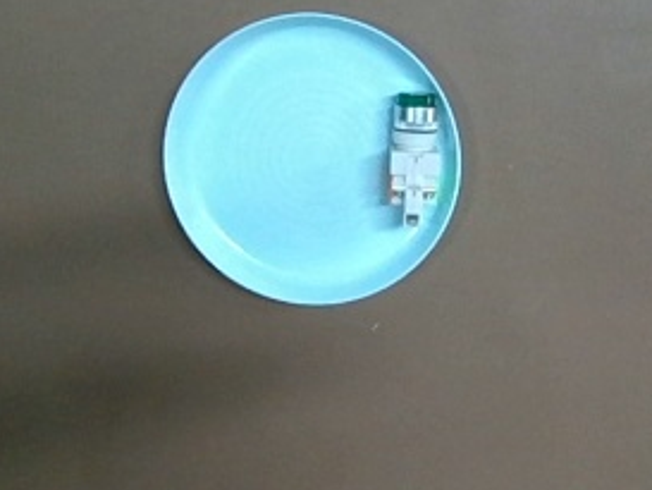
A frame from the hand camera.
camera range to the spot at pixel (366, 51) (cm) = 57.2
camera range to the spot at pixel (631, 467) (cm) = 63.8
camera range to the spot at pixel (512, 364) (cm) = 62.4
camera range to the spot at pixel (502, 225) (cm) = 59.9
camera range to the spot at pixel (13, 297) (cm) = 63.8
